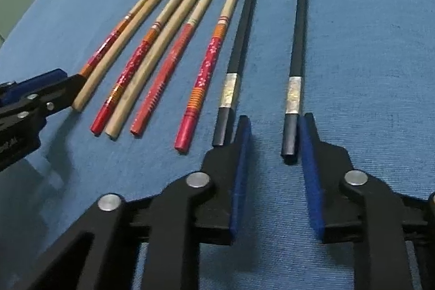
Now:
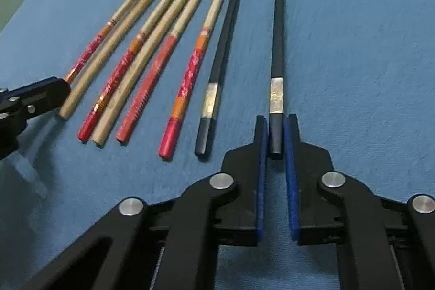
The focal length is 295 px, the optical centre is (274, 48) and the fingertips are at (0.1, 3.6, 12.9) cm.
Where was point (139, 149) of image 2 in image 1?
[154, 141]
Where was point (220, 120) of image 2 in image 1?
[239, 111]
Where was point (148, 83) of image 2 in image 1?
[164, 73]
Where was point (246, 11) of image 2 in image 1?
out of view
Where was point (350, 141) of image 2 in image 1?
[369, 140]
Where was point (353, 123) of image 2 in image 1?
[371, 121]
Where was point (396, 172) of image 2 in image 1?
[414, 171]
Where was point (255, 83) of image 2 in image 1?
[275, 73]
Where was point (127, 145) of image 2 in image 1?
[142, 138]
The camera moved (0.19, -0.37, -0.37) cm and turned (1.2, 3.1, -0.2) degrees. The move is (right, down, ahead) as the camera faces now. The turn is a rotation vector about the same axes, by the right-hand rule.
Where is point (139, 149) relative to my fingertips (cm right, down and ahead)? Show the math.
Same point in image 1: (154, 141)
Lens distortion: too large to triangulate
Estimated depth ≈ 13.7 cm
Right of the camera ≈ -7.1 cm
Down from the camera ≈ 5.3 cm
Offset = (right, down, depth) - fingertips = (-7.1, 5.3, 13.7) - (0.1, 3.6, 12.9) = (-7.2, 1.7, 0.8) cm
Between the fingers? no
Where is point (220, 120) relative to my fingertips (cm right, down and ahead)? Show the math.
Same point in image 1: (239, 111)
Lens distortion: small
Corrected for the turn = (239, 111) rotated by (-1.2, -3.1, 0.2) degrees = (222, 118)
Shift in x = 222 - 220 = 2 px, too small to triangulate
Estimated depth ≈ 14.3 cm
Right of the camera = (x - centre x) × depth / focal length = (220 - 274) × 14.3 / 295 = -2.6 cm
Down from the camera = (y - centre y) × depth / focal length = (120 - 48) × 14.3 / 295 = 3.5 cm
Offset = (right, down, depth) - fingertips = (-2.6, 3.5, 14.3) - (0.1, 3.6, 12.9) = (-2.7, -0.1, 1.4) cm
Between the fingers? maybe
